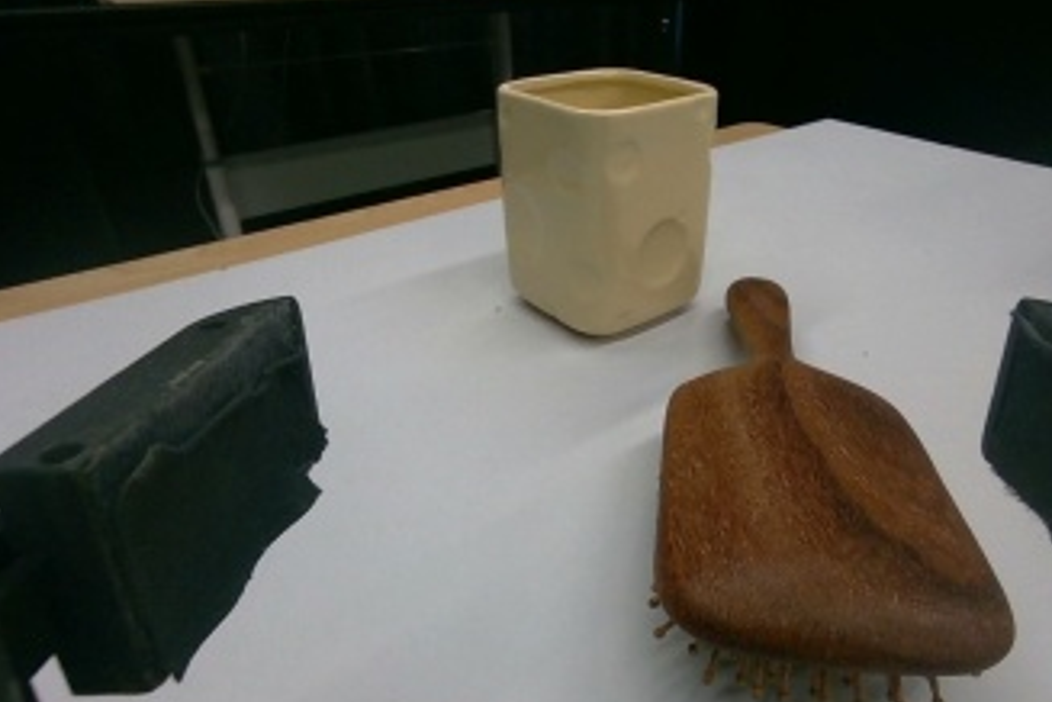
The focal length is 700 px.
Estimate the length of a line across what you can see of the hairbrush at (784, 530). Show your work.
Physical size ≈ 11.2 cm
Opposite edges: (667, 407), (942, 697)
Size in pixels = √((942 − 667)² + (697 − 407)²) = 400 px
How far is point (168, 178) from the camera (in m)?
1.483
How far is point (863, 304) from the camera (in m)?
0.382
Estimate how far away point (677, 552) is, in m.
0.171
